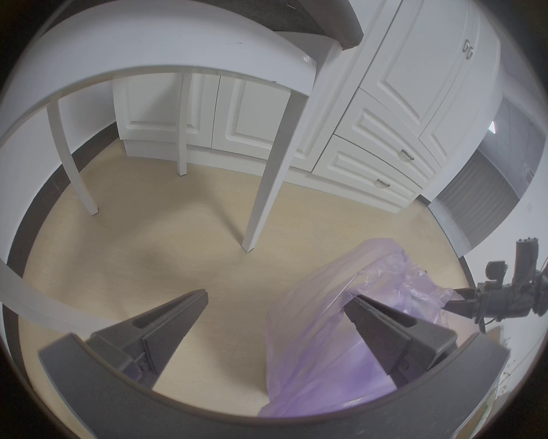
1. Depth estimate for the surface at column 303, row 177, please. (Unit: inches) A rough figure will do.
24
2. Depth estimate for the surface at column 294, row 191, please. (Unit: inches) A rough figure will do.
24
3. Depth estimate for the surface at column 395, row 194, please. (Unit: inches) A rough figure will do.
28
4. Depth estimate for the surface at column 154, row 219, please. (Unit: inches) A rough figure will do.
13
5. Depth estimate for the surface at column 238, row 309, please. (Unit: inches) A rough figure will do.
11
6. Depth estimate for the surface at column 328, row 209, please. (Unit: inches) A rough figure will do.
24
